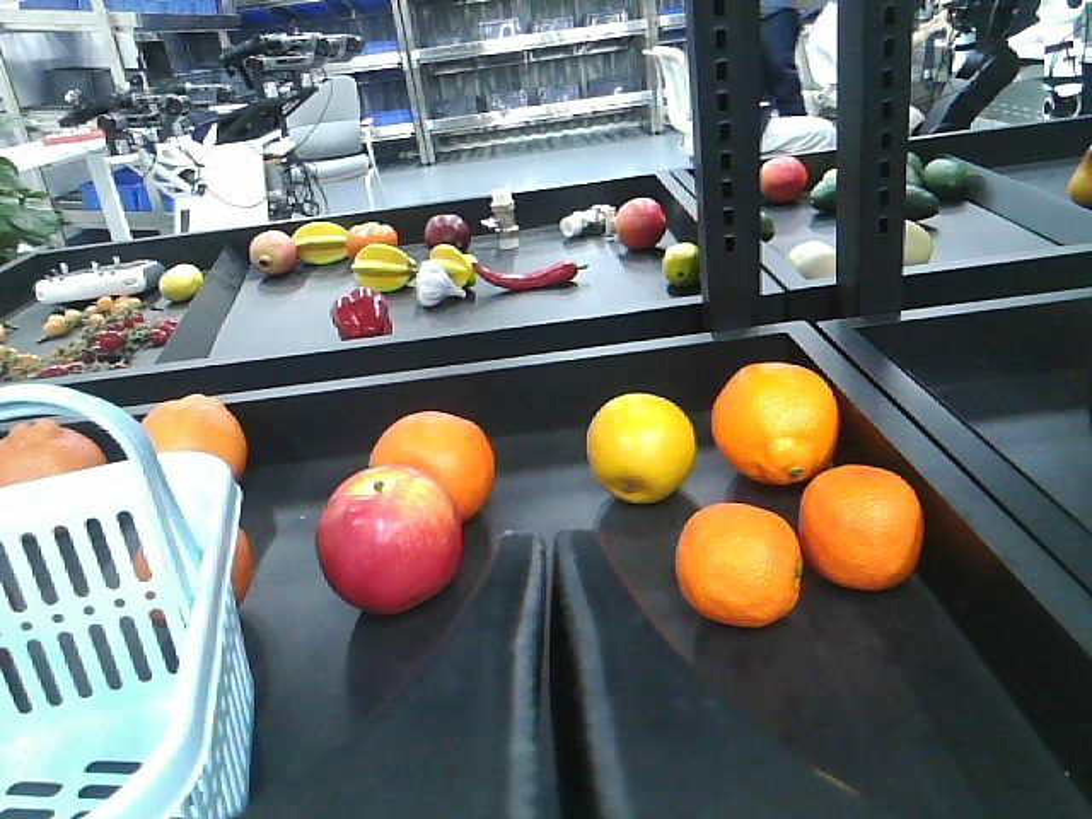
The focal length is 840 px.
**What width must the gripper clear to close on the oranges @ (739, 563) in centimeters? Round it. Tell me briefly.**
Just about 7 cm.

